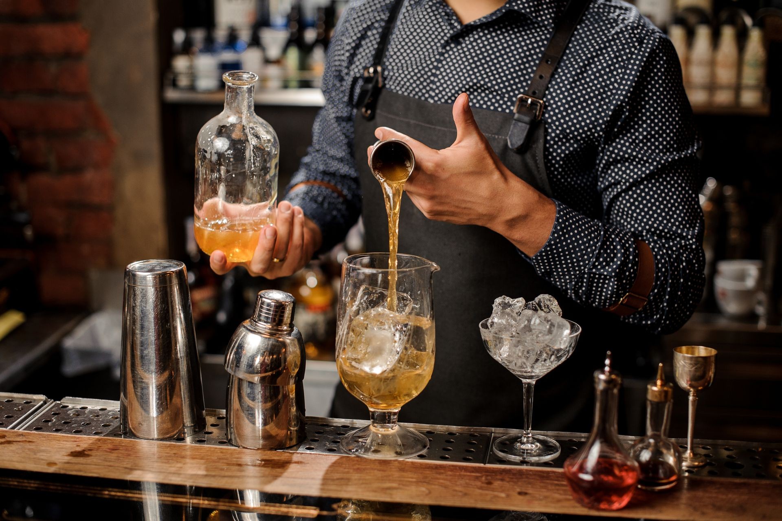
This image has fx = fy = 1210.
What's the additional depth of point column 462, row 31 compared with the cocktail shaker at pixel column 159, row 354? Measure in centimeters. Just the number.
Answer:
33
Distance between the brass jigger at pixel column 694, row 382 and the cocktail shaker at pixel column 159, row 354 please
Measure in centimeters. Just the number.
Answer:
52
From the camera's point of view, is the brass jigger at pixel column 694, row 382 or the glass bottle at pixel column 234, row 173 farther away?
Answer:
glass bottle
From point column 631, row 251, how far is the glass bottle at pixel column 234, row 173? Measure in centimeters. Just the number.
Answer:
46
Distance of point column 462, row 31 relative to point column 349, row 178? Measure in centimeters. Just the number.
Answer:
28
